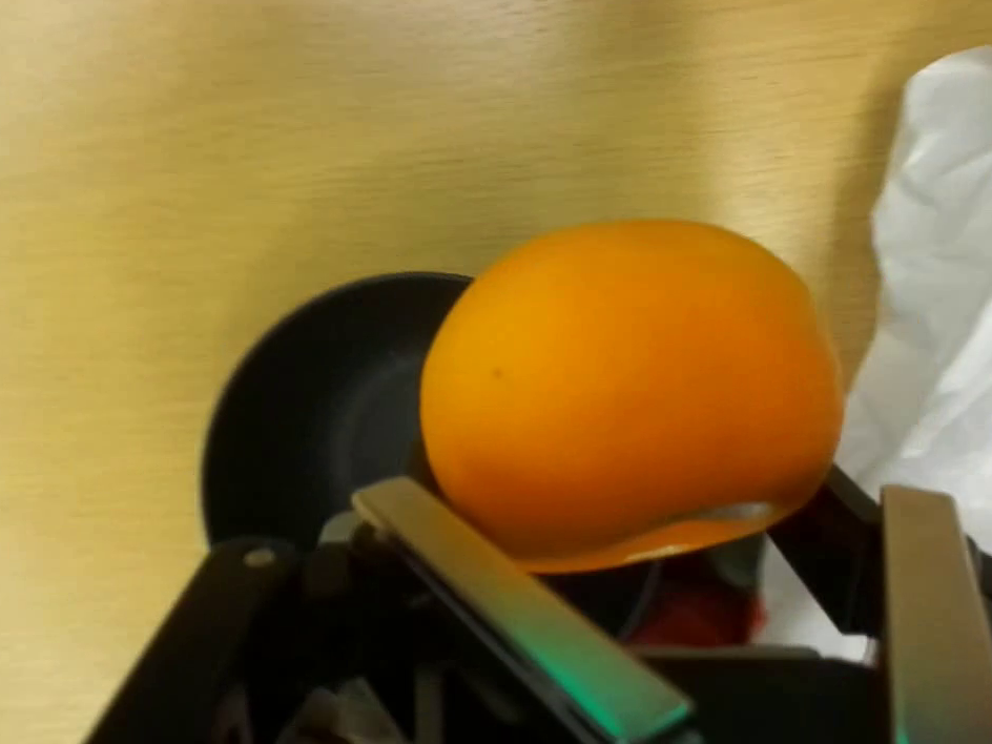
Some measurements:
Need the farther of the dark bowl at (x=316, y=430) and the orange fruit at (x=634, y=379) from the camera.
The dark bowl.
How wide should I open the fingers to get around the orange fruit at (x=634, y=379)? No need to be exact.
Approximately 70 millimeters.
